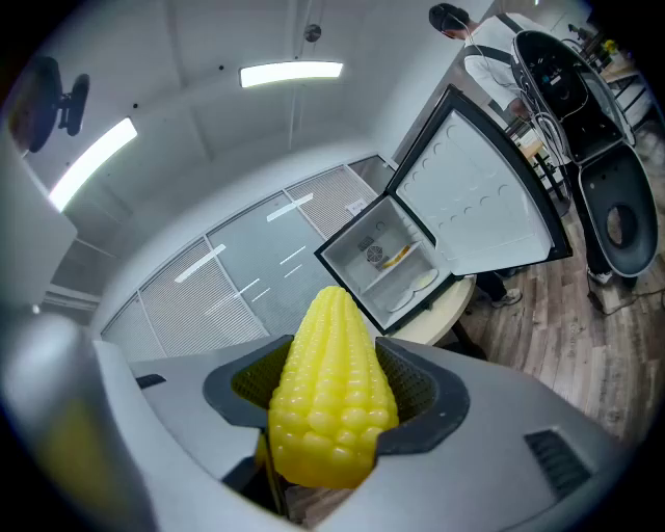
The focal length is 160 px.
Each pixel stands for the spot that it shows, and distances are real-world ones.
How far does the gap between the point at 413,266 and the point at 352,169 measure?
2228mm

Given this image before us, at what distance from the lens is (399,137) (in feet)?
7.044

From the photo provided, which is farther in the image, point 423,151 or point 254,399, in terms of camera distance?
point 423,151

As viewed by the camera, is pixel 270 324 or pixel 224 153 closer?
pixel 270 324

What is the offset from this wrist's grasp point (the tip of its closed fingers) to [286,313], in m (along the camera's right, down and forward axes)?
(-0.461, 0.444, 1.353)

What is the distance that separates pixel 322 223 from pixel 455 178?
161.2 cm

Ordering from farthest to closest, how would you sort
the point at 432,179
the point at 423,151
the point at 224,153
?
the point at 224,153 → the point at 432,179 → the point at 423,151

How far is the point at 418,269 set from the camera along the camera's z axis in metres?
0.760

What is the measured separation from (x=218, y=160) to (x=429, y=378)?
293.9 cm

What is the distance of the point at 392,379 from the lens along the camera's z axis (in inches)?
3.27

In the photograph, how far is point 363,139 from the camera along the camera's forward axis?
2586 mm

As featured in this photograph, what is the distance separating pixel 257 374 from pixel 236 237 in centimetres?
186.4

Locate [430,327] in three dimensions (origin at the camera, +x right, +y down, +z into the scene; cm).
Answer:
(33.0, 22.3, 46.5)

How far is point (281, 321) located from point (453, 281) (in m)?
1.419

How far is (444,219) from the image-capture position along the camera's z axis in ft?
1.419

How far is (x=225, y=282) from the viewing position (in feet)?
4.649

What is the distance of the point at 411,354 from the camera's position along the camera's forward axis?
73mm

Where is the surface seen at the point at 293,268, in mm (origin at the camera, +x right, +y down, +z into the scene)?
(-423, 63, 1603)

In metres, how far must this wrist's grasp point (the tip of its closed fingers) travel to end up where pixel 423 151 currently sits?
0.488

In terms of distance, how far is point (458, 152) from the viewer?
0.261 meters

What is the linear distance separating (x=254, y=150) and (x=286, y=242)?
171.6cm

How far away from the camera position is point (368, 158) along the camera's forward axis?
2486 mm

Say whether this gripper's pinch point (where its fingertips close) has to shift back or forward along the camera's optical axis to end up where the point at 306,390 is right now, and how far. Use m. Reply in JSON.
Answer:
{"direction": "back", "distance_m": 0.038}

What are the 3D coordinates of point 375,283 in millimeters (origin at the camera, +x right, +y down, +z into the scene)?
(175, 87, 648)

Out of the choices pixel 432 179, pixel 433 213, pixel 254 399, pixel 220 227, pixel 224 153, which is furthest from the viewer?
pixel 224 153

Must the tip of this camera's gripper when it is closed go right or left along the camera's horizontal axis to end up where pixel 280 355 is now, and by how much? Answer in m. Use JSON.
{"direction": "left", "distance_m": 0.028}

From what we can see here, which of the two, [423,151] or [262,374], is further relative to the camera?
[423,151]
